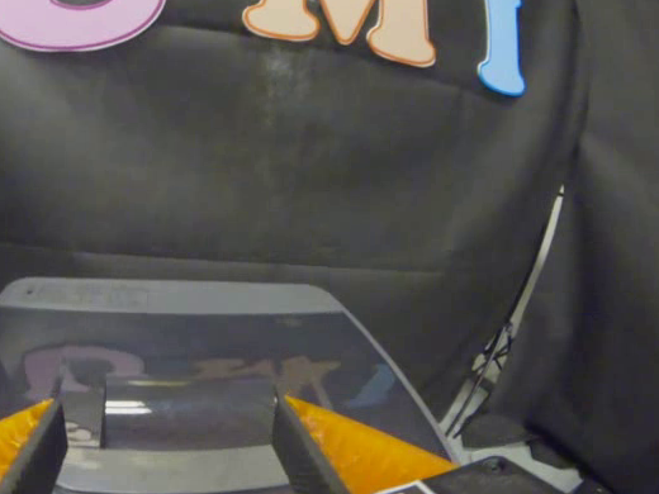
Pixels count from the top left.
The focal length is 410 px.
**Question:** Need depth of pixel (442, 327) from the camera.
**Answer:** Its depth is about 0.874 metres.

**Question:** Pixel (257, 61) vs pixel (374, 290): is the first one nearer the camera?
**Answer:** yes

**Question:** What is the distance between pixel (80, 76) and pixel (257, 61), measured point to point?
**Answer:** Roughly 0.237 metres in a straight line.

